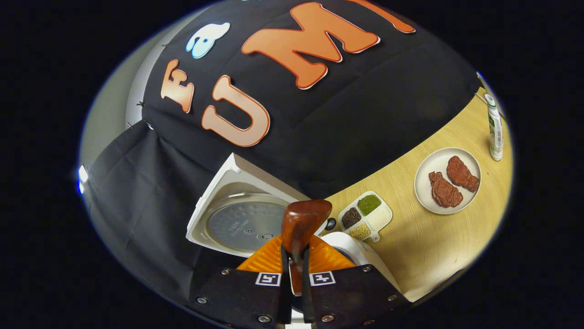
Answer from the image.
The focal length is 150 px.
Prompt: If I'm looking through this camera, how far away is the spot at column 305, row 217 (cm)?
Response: Looks like 8.5 cm.

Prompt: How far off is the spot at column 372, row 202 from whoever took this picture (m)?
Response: The camera is 0.412 m from the spot at column 372, row 202.

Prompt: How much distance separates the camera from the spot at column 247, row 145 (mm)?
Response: 614 mm, roughly.

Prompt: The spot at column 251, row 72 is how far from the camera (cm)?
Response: Roughly 38.1 cm.

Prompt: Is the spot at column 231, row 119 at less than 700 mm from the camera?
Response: Yes

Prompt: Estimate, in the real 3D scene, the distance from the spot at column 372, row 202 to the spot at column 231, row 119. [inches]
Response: 24.8 in

